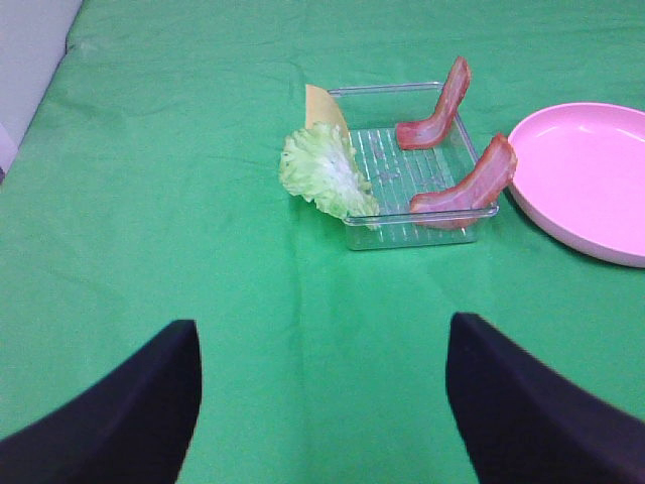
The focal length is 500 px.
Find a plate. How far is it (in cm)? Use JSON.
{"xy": [578, 180], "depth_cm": 50.1}
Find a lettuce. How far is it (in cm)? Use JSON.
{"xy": [318, 170], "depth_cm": 43.6}
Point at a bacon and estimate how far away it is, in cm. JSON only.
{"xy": [415, 135], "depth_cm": 54.7}
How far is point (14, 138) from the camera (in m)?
0.54
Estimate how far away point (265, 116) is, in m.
0.58
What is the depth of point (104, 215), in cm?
48.0
